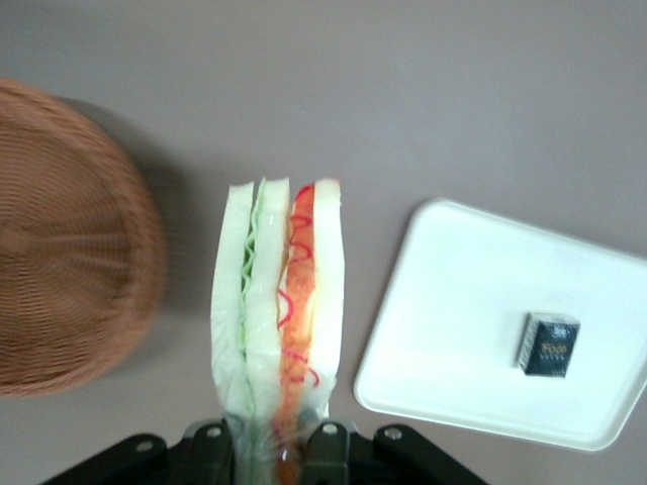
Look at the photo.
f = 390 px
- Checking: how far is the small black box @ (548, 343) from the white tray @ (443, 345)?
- I get 11.4 centimetres.
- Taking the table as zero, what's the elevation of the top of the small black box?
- It reaches 3.5 centimetres.
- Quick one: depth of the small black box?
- Its depth is about 43.5 centimetres.
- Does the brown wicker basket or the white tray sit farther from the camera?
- The white tray, by depth.
